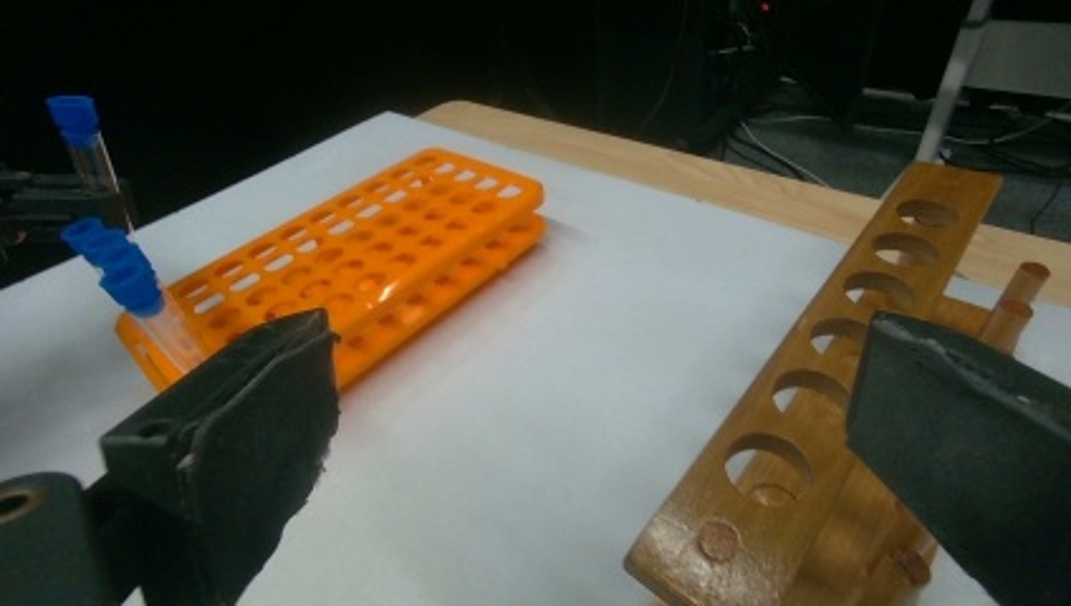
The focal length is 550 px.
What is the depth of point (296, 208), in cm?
48.4
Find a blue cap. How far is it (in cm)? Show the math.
Position in the image: (71, 107)
Edge pixels: (71, 97), (71, 145)
Size in pixels = 145 - 97 = 48 px
Physical size ≈ 1.6 cm
Depth = focal length × physical size / size in pixels = 550 × 1.6 / 48 = 18.3 cm
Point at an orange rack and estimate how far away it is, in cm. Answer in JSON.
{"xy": [385, 256], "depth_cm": 32.3}
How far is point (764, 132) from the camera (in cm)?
182.1
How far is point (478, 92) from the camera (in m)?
1.636
